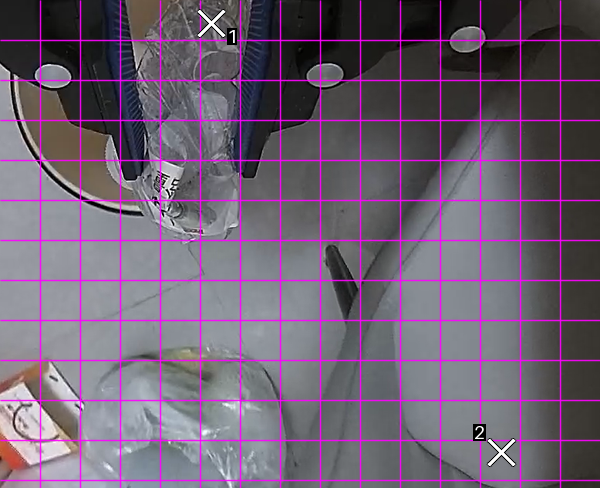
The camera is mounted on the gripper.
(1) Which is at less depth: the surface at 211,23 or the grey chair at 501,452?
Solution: The surface at 211,23 is closest.
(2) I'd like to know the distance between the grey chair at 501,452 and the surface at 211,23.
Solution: They're about 47.6 centimeters apart.
